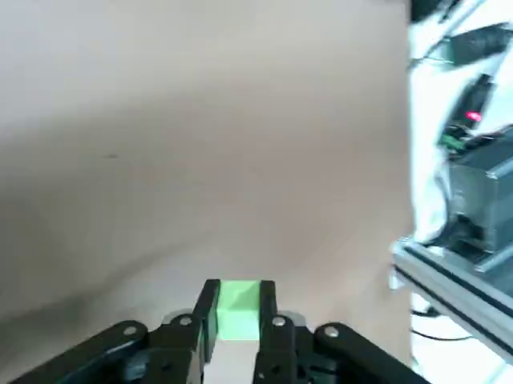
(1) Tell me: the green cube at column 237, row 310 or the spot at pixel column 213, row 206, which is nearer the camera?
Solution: the green cube at column 237, row 310
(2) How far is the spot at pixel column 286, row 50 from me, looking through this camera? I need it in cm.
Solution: around 26.9 cm
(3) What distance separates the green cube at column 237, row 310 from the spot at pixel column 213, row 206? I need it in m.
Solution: around 0.166 m
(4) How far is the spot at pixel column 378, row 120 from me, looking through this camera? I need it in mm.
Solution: around 330 mm
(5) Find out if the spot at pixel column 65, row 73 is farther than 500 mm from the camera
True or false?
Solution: false
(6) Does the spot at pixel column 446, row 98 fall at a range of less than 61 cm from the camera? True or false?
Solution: true
